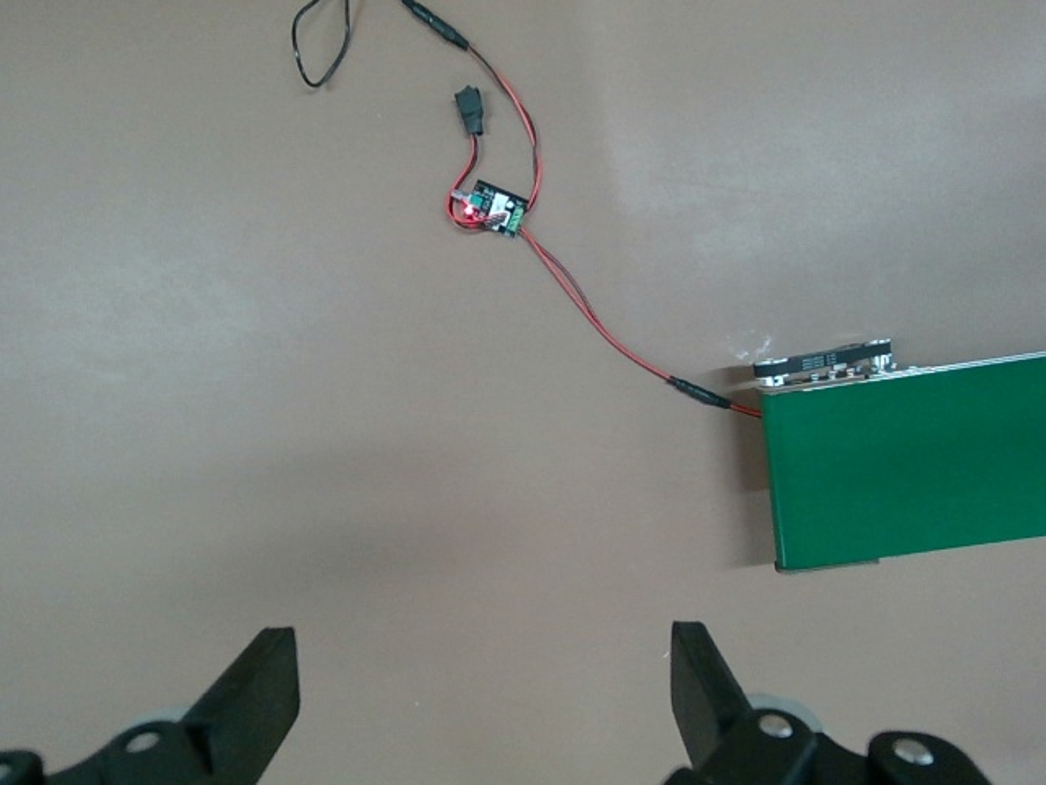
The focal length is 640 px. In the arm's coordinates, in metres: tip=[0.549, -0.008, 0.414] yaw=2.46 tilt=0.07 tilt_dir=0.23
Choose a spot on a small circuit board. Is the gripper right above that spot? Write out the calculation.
Small circuit board: pixel (507, 208)
Spot straight below the gripper: (536, 402)
Offset right in the picture ≈ -0.023 m
Offset up in the picture ≈ 0.171 m
Picture right, in the arm's axes = (cos(yaw), sin(yaw)) = (cos(2.46), sin(2.46)) = (-0.777, 0.630)
Picture up, in the arm's axes = (-sin(yaw), cos(yaw)) = (-0.630, -0.777)
Move = offset right · picture right + offset up · picture up = -0.023 · (-0.777, 0.630) + 0.171 · (-0.630, -0.777) = (-0.090, -0.147) m
New position = tip + move = (0.549, -0.008) + (-0.090, -0.147) = (0.459, -0.155) m
Length of the move = √((-0.090)² + (-0.147)²) = 0.172 m
Lined up (within 0.02 m)? 0.172 ≥ 0.02, so no
